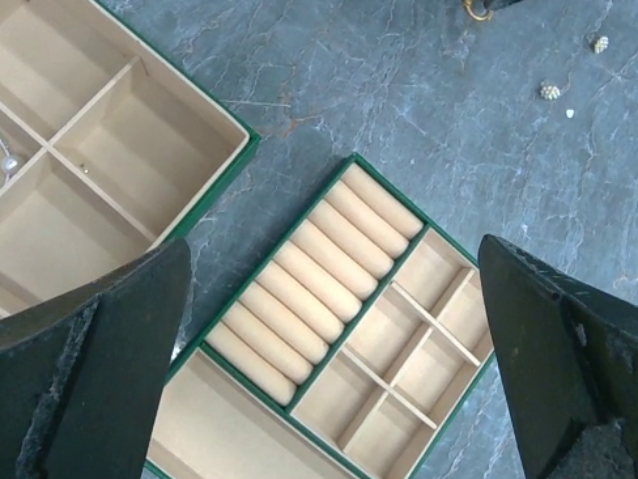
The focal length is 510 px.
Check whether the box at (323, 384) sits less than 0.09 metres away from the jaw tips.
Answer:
No
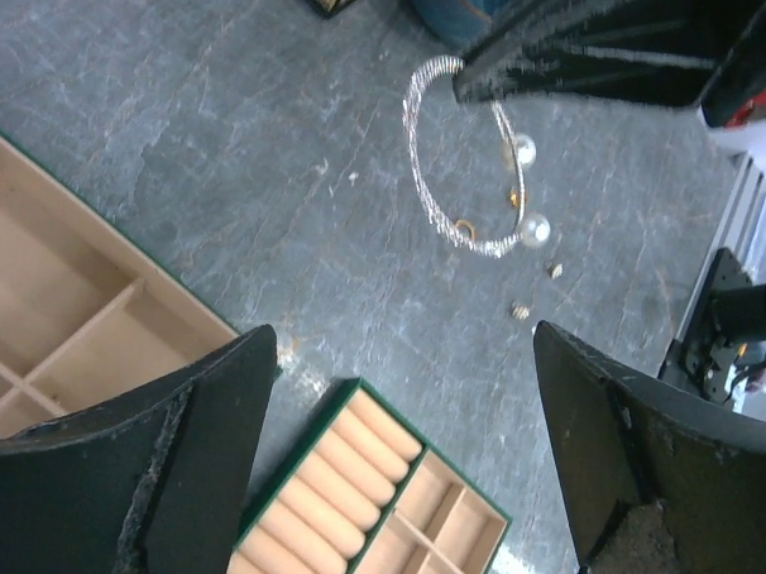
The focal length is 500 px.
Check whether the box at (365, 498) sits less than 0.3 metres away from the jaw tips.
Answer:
Yes
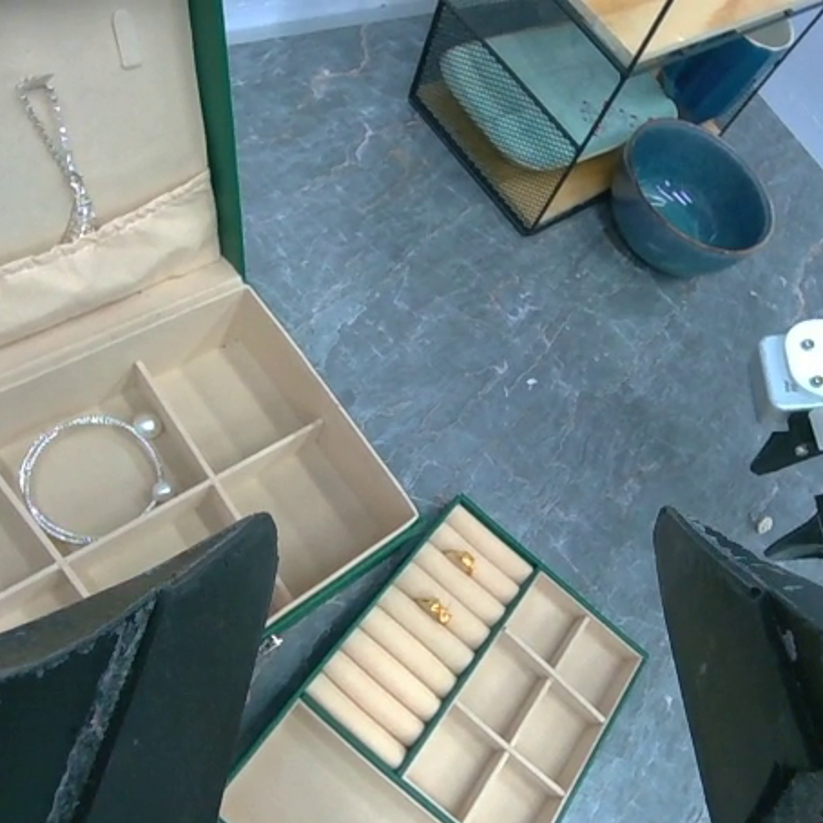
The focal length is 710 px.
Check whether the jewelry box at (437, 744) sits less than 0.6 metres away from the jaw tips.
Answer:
Yes
